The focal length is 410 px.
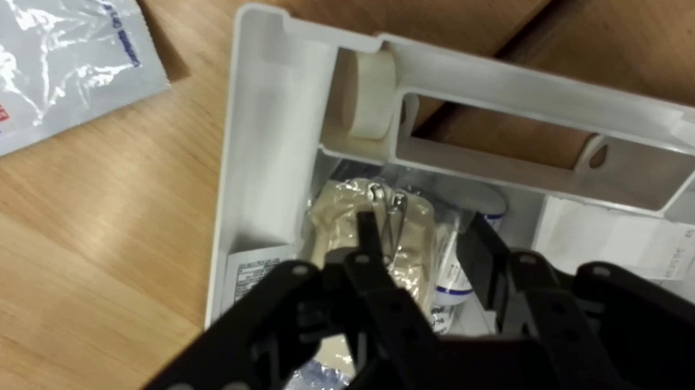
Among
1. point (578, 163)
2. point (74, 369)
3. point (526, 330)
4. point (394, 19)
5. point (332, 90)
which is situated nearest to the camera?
point (526, 330)

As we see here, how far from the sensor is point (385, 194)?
165mm

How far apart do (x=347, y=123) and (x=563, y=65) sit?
0.100m

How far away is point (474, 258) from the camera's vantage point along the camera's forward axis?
151 mm

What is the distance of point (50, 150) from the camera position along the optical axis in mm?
188

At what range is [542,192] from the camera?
0.513 feet

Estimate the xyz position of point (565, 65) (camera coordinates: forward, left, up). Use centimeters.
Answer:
(17.4, -9.2, 5.5)

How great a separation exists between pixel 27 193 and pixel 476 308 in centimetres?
21.9

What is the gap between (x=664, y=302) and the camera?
0.105 metres

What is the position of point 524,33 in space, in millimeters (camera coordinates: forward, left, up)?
(173, -74, 68)

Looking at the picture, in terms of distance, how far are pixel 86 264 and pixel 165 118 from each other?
97 mm

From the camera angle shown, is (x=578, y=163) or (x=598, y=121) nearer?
(x=598, y=121)

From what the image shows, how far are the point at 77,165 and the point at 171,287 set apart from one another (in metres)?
0.078

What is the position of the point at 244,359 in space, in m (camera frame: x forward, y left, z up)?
(0.085, 0.021, -0.034)

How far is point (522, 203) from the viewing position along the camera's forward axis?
0.175 meters

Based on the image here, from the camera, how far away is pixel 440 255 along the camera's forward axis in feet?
0.560

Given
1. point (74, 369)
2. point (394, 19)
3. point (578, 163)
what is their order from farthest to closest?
point (74, 369) > point (578, 163) > point (394, 19)

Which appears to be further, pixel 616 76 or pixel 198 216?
pixel 198 216

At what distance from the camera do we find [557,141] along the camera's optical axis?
0.618ft

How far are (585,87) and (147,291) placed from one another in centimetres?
22.6

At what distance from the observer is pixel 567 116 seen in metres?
0.142

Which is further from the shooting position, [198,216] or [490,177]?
[198,216]

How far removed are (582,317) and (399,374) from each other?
0.047 metres
